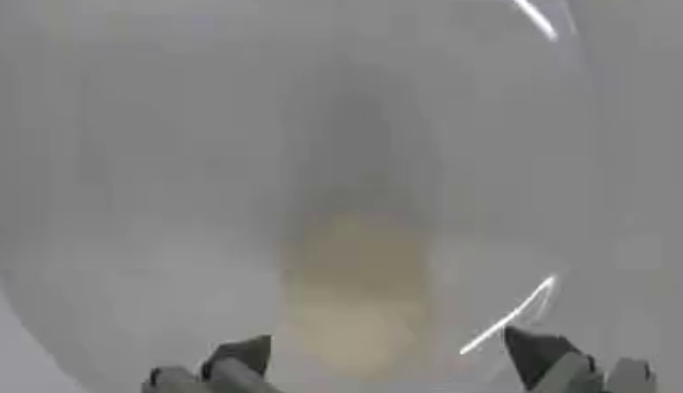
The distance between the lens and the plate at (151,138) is 10.9 inches.
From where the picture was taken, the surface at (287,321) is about 11.9 inches away.
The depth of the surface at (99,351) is 10.7 inches.
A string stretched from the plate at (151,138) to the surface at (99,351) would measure 4.0 inches.
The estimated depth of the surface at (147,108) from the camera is 10.8 inches.
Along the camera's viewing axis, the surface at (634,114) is 14.1 inches out.
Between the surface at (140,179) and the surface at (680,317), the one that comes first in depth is the surface at (140,179).
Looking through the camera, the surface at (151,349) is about 11.1 inches away.
